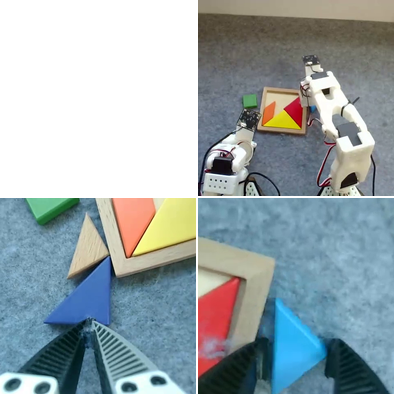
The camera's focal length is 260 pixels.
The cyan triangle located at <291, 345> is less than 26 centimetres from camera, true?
yes
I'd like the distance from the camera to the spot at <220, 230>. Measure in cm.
10.3 centimetres
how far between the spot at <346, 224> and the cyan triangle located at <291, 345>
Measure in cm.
5.4 centimetres
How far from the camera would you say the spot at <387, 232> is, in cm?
10.5 centimetres
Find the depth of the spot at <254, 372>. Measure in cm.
10.6 centimetres
